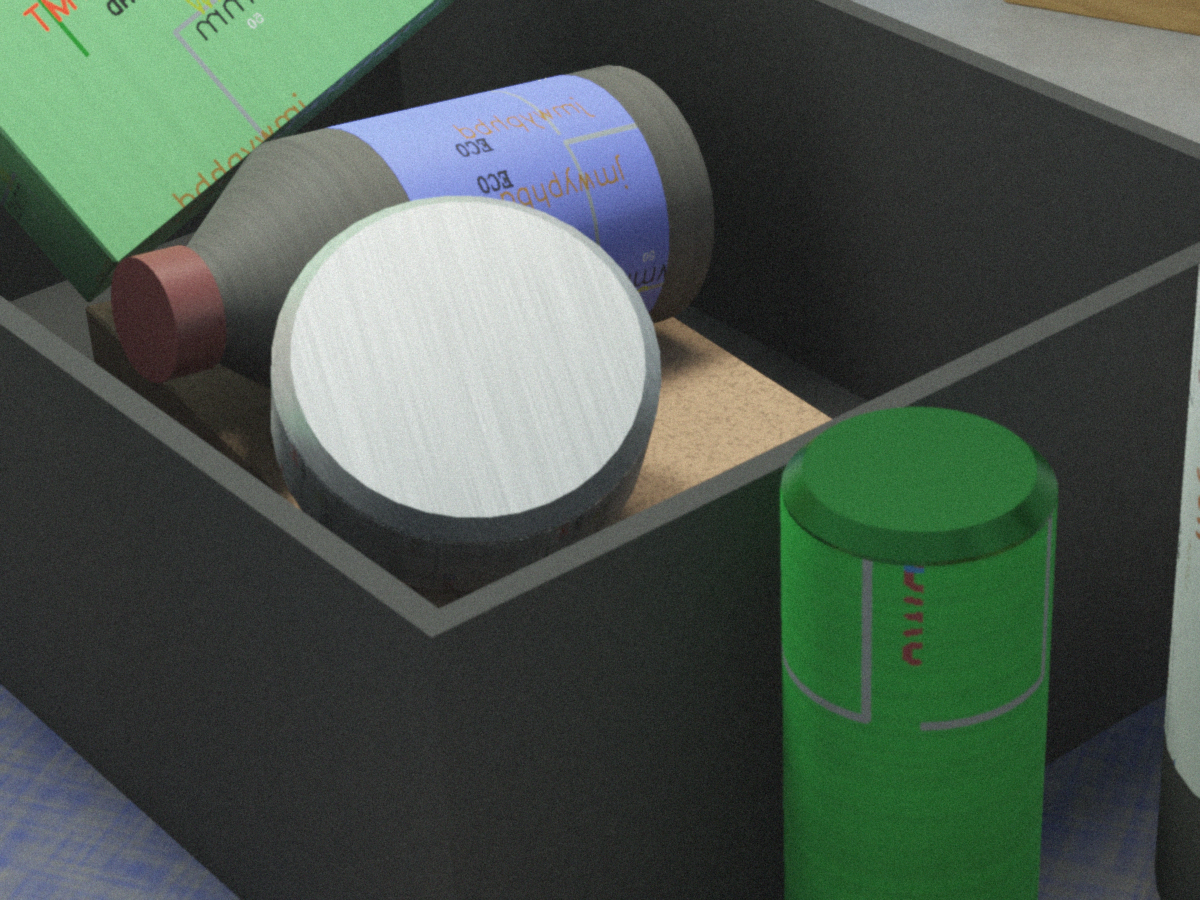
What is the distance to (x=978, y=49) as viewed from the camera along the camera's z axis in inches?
124.87

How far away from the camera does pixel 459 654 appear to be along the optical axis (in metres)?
0.55

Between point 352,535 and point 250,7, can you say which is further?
point 250,7

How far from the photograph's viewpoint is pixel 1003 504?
545 millimetres

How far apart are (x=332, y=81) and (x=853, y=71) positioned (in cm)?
15.4

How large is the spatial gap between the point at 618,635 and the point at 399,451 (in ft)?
0.24

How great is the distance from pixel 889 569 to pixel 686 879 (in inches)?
4.40

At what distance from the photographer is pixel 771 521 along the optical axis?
59.0 centimetres

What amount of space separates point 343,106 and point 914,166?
250mm

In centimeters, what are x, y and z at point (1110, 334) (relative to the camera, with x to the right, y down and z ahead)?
(11.3, -2.5, 64.0)

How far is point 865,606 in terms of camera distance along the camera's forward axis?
0.55 m

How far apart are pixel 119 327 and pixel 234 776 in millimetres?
115

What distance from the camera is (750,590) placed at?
0.59 metres

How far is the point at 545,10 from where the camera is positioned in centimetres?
88.9

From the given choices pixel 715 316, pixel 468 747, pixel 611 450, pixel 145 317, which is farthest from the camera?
pixel 715 316

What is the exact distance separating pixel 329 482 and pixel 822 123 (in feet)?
0.79

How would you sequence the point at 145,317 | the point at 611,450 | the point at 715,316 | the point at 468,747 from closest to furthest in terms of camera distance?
1. the point at 468,747
2. the point at 611,450
3. the point at 145,317
4. the point at 715,316

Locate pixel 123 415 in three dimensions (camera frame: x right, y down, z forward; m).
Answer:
(-0.101, -0.007, 0.615)

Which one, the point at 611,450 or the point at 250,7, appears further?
the point at 250,7

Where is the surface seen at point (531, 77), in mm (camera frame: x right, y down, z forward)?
(-21, -117, 909)

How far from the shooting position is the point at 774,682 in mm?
612

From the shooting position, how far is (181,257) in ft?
2.20

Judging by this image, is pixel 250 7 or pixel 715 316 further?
pixel 715 316
